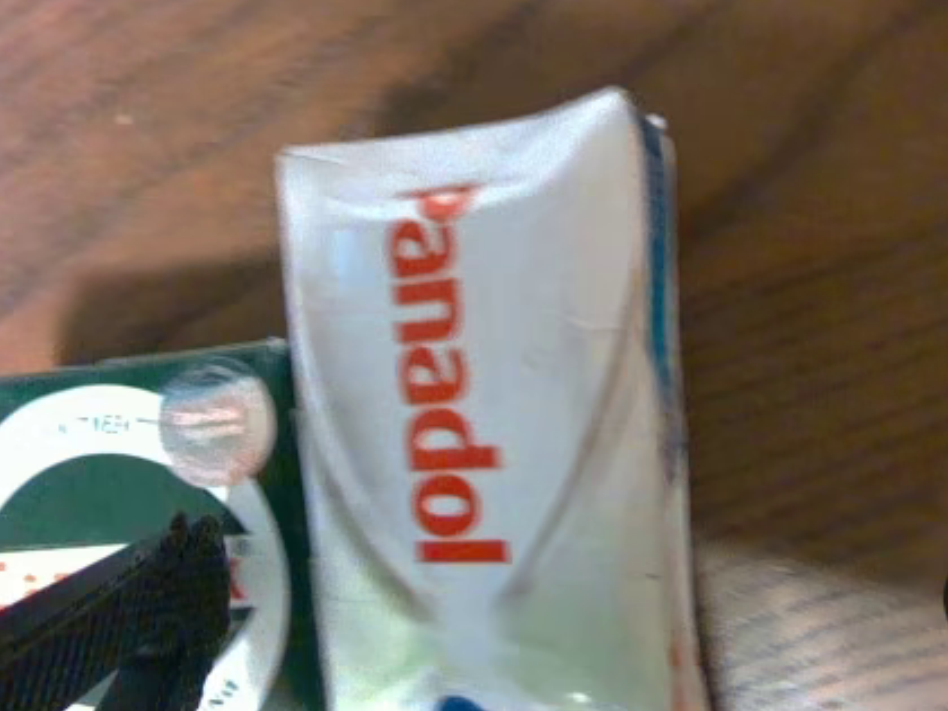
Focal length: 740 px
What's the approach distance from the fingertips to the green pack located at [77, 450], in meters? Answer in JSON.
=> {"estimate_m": 0.013}
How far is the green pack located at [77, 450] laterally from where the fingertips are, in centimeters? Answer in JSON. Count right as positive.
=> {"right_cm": -7.1}
